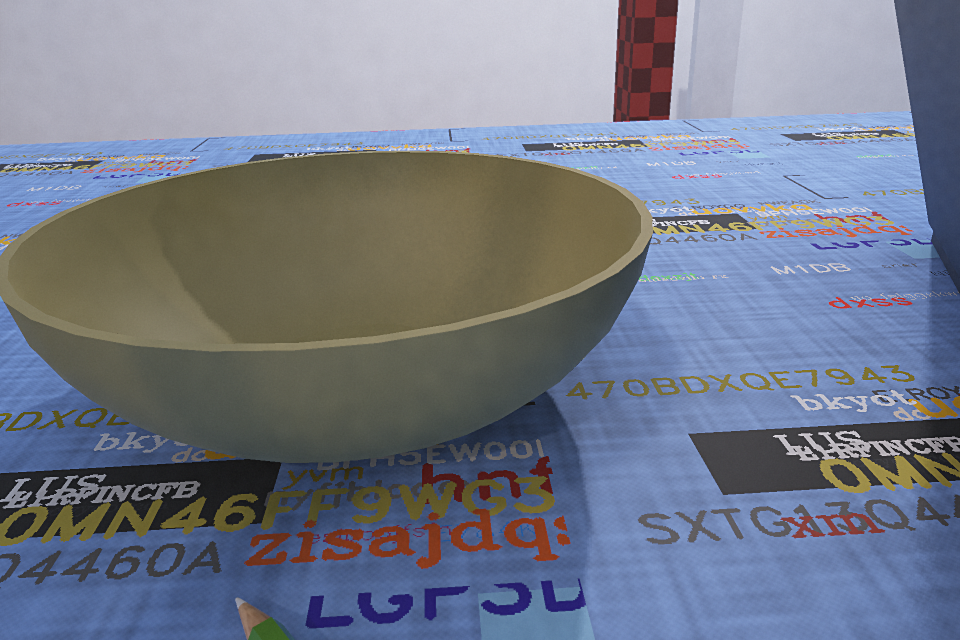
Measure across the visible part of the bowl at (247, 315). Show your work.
True size ≈ 13.6 cm
Edges: (24, 337), (638, 278)
Size in the image = √((638 - 24)² + (337 - 278)²) = 617 px
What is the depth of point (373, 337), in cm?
13.8
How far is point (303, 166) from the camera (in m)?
0.28
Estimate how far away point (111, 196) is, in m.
0.24
